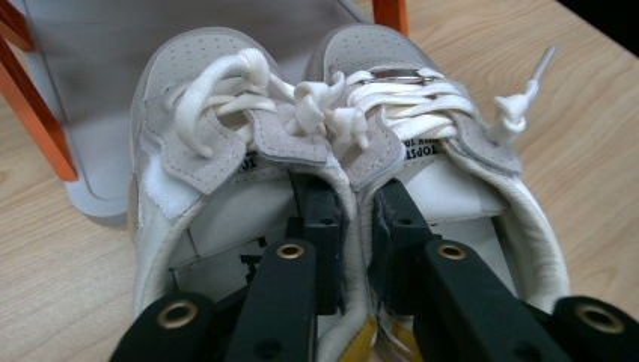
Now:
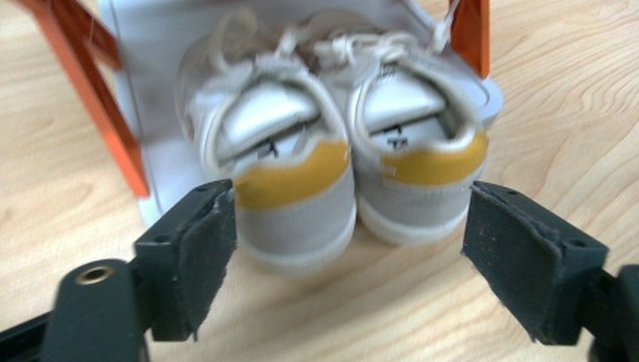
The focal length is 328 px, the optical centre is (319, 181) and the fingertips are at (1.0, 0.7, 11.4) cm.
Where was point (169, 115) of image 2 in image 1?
[97, 98]
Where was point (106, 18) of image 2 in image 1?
[13, 1]
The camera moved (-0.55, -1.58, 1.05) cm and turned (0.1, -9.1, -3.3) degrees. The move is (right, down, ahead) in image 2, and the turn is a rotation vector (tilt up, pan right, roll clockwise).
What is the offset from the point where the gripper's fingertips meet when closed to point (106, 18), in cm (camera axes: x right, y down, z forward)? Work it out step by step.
In image 1: (13, 1)
Lens distortion: small
Without the rotation = (13, 1) rotated by (-0.1, 9.1, 3.3) degrees = (108, 9)
Disparity in y = 9 - 18 = -9 px, too small to triangulate
Estimated depth ≈ 25.6 cm
Right of the camera ≈ -16.9 cm
Down from the camera ≈ -12.8 cm
From the fingertips = (right, down, depth) - fingertips = (-16.9, -12.8, 25.6) - (1.0, 0.7, 11.4) = (-17.9, -13.5, 14.2) cm
Would the fingertips close on that exact spot? no
